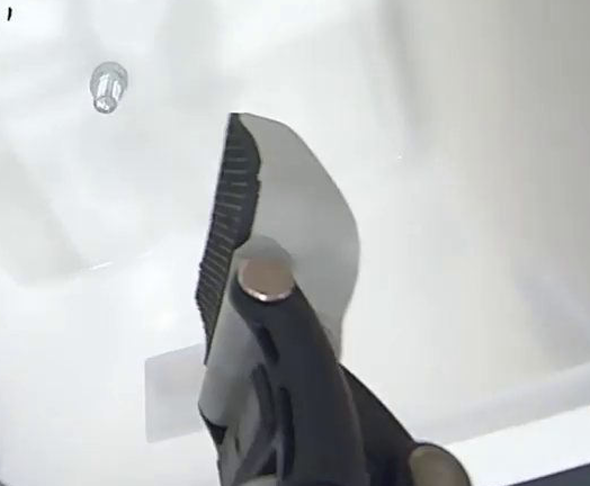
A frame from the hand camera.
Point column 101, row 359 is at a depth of 25.3 centimeters.
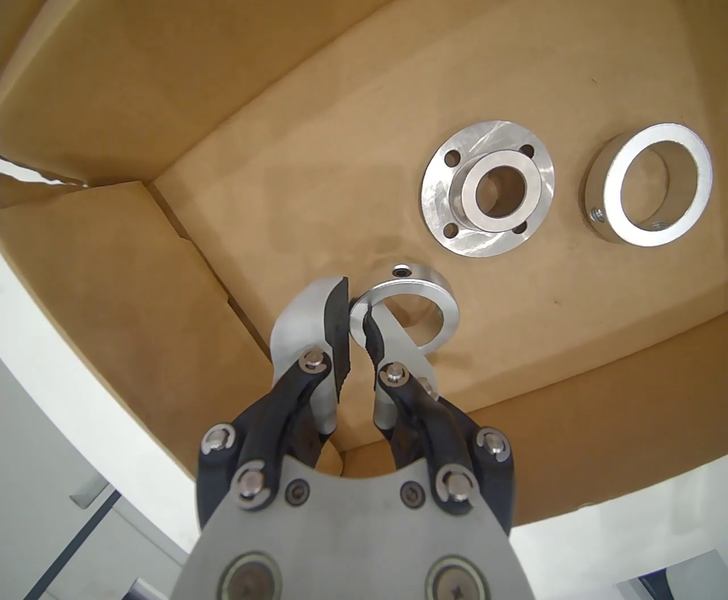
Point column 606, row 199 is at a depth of 10.5 centimeters.
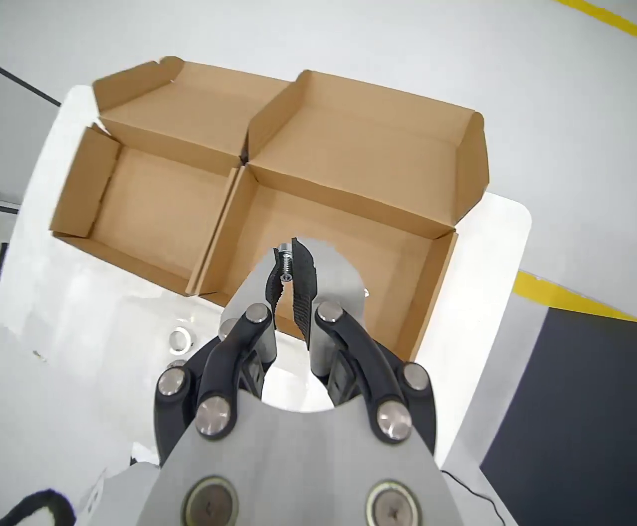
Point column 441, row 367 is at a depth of 35.7 centimeters.
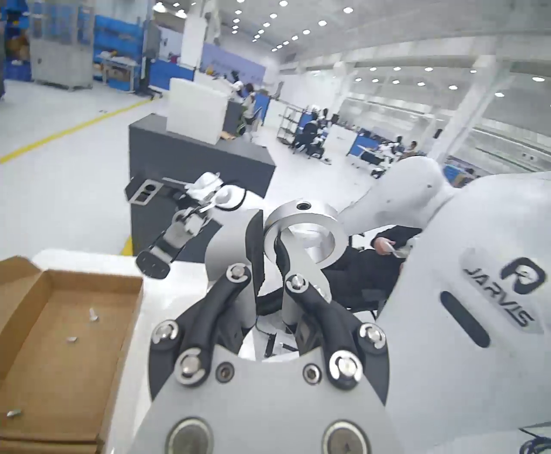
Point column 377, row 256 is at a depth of 115.6 centimeters.
